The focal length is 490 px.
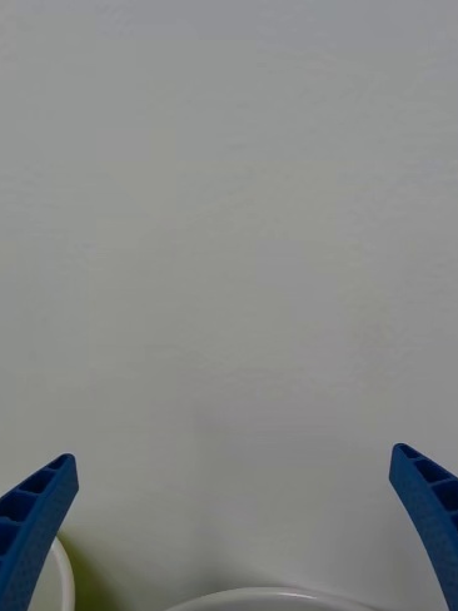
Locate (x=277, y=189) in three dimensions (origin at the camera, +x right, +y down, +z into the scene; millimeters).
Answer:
(18, -44, 190)

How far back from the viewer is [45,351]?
0.260 m

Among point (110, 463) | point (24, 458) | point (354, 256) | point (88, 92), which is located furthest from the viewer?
point (24, 458)

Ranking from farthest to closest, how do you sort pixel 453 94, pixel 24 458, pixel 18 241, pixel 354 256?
pixel 24 458
pixel 18 241
pixel 354 256
pixel 453 94

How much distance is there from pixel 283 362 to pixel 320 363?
16 mm

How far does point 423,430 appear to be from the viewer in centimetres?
19.7

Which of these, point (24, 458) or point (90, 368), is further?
point (24, 458)

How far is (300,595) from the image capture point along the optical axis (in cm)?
24.5

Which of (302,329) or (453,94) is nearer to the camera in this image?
(453,94)

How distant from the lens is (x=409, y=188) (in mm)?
173

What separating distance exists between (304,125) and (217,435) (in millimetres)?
144

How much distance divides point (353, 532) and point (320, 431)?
57 mm

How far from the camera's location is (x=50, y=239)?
0.770ft

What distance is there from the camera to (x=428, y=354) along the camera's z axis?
187 mm

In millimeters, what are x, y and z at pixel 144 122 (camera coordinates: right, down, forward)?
(-34, -75, 203)

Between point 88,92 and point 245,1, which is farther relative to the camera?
point 88,92

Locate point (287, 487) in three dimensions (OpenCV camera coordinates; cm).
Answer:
(2.8, 8.7, 23.2)

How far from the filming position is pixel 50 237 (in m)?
0.234

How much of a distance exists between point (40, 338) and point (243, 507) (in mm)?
137

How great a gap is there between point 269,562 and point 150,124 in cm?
22.2

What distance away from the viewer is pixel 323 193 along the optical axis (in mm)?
184

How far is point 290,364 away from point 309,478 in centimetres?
5.9

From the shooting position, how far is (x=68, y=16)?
0.668ft
